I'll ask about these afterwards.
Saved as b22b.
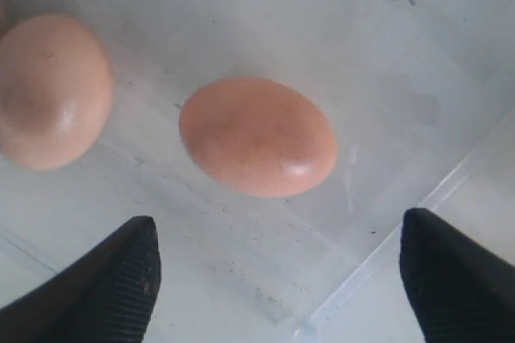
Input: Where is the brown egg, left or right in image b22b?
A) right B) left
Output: B)
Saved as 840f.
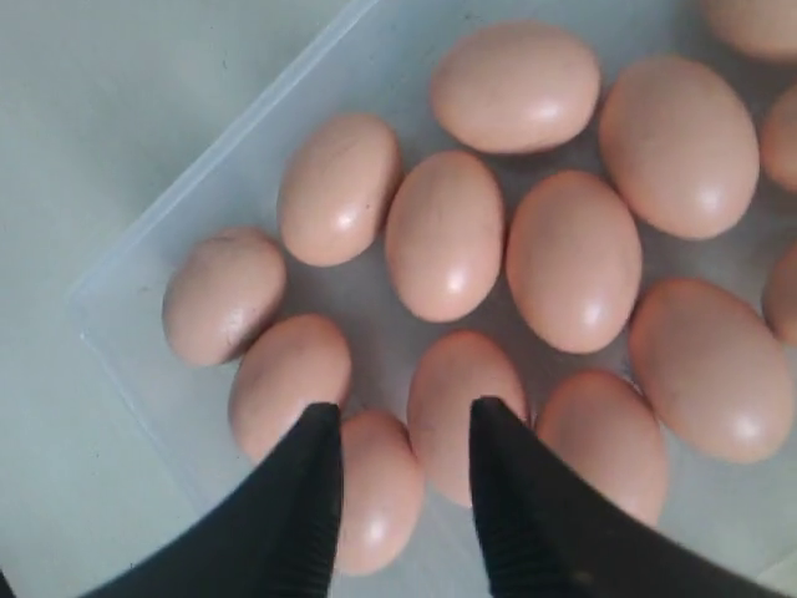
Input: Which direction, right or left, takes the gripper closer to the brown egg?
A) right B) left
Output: A)
